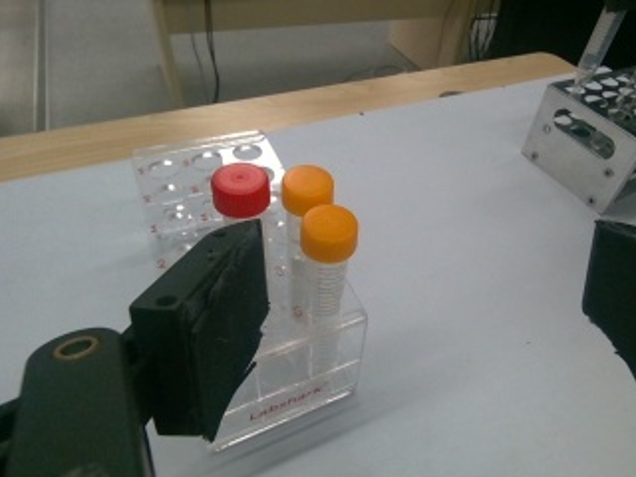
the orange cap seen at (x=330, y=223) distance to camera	15 centimeters
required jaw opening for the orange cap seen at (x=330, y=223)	2 centimeters
